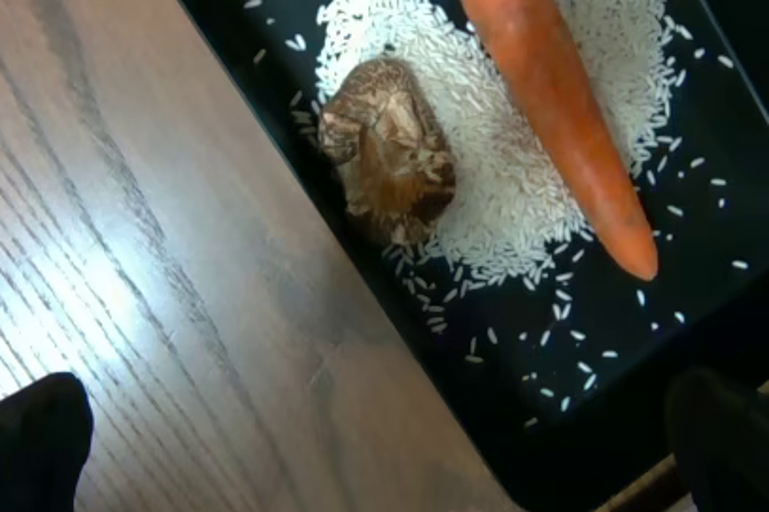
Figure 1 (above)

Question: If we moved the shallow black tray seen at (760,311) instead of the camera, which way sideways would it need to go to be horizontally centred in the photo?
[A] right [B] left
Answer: B

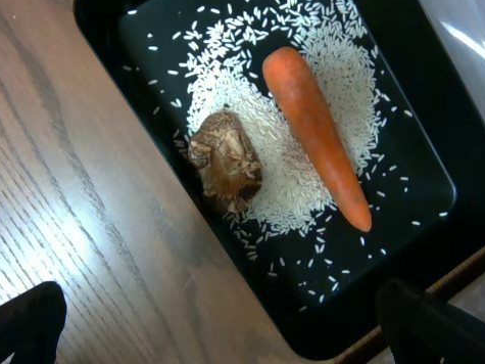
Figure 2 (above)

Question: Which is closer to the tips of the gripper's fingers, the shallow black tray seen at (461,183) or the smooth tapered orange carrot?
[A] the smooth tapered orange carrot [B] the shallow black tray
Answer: A

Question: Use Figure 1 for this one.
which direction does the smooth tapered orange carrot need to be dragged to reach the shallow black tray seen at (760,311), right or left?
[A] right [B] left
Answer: A

